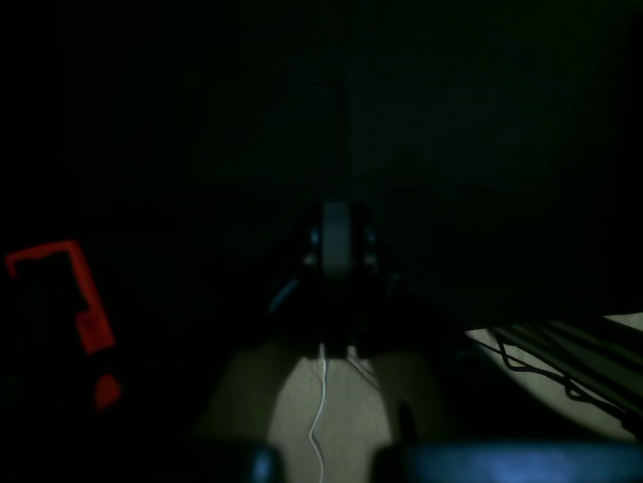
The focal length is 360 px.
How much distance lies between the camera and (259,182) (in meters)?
0.186

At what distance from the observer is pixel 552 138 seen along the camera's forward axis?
0.680 ft

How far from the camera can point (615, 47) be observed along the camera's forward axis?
207mm

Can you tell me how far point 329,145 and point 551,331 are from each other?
0.373m

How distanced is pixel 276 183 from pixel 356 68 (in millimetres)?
71

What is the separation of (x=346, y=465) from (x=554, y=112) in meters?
1.149

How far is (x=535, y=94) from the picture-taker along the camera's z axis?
0.664 ft

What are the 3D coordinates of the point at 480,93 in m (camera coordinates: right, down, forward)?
(0.087, -0.081, 0.197)

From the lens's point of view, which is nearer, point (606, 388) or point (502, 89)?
point (502, 89)

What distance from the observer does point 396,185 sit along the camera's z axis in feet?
0.645

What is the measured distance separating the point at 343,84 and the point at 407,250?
9.4 centimetres

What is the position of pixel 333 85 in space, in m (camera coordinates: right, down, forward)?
(0.006, -0.079, 0.185)

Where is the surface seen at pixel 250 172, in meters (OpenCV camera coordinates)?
(-0.036, -0.035, 0.184)

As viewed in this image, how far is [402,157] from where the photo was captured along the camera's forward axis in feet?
0.640

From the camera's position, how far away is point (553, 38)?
0.200 metres

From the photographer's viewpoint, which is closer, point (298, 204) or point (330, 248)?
point (330, 248)

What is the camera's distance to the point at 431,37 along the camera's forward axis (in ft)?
0.621

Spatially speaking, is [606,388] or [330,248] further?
[606,388]

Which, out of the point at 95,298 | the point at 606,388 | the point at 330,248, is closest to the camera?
the point at 330,248

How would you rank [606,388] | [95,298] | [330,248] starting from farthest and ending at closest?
[606,388] > [95,298] > [330,248]

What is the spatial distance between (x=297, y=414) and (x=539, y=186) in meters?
1.000

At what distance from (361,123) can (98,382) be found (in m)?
0.173

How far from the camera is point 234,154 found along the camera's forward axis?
0.182 m
